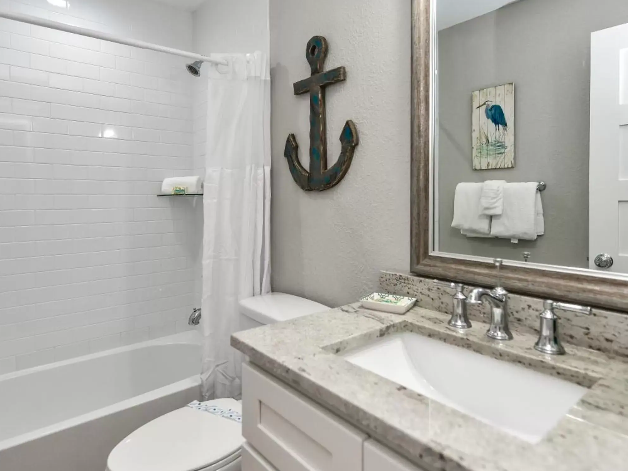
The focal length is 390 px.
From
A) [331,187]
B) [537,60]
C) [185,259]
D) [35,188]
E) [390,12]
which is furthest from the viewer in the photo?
[185,259]

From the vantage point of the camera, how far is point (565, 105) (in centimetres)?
94

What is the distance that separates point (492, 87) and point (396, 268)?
0.62m

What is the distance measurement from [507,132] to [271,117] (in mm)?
1131

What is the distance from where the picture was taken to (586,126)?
0.91 meters

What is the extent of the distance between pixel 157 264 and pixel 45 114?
103 cm

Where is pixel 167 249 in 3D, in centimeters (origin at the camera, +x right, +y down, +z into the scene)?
(-93, 8, 245)

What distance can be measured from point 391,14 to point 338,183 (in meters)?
0.61

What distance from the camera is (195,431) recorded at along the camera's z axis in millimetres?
1401

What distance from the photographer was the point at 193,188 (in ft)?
7.36

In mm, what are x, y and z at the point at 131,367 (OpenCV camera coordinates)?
(-1062, 756, 2285)

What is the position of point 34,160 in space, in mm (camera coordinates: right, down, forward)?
(-1463, -397, 1969)

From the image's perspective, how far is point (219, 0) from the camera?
2.21 m

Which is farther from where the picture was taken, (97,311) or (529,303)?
(97,311)

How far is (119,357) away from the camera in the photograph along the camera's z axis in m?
2.25

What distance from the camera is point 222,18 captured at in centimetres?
220

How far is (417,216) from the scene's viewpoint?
4.05 feet

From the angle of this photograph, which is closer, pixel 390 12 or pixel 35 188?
pixel 390 12

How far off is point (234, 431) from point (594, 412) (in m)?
1.12

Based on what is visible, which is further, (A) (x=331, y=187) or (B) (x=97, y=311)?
(B) (x=97, y=311)

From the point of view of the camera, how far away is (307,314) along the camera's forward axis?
4.85ft

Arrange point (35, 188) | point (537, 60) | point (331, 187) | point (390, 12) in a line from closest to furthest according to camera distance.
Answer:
point (537, 60), point (390, 12), point (331, 187), point (35, 188)

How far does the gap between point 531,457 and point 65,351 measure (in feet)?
7.64
